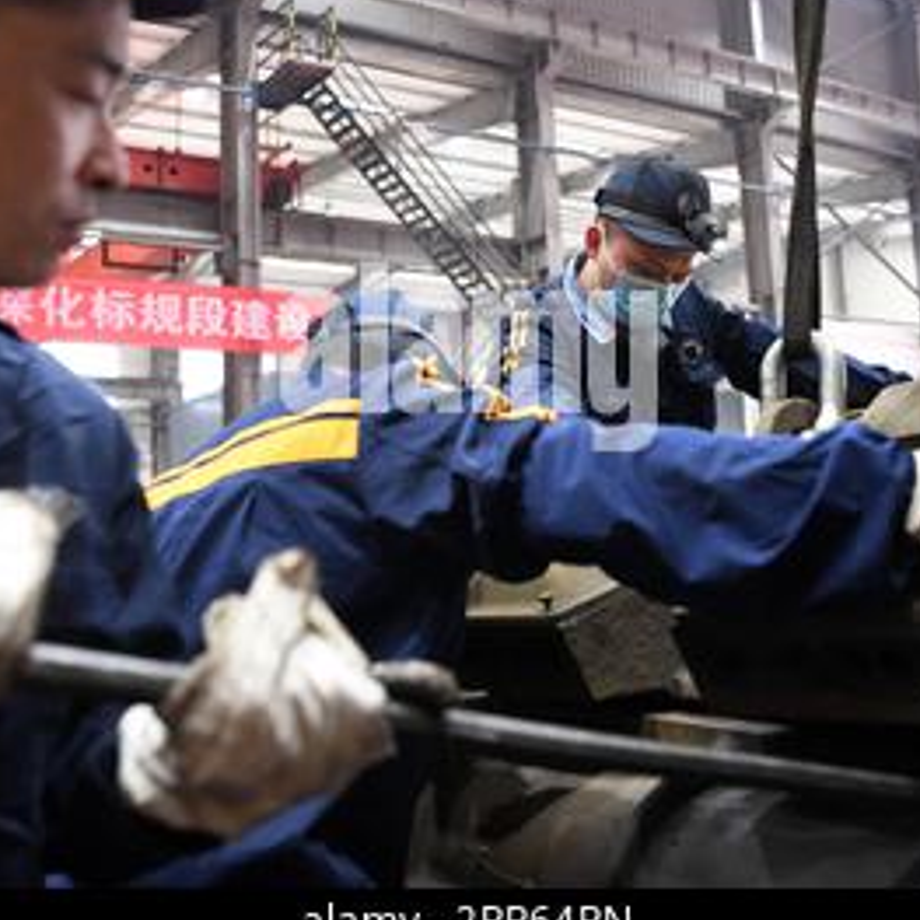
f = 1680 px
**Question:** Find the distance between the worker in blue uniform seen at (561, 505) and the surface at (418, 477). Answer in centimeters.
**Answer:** That's roughly 17.1 centimeters.

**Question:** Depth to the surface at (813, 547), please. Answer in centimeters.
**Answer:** Somewhere near 144.8 centimeters.

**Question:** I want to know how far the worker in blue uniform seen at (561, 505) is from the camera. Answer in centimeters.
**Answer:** It's roughly 155.2 centimeters from the lens.

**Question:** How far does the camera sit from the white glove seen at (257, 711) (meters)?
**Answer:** About 1.074 meters from the camera.

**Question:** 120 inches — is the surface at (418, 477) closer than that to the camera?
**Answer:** yes

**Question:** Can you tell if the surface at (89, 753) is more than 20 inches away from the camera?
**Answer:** yes

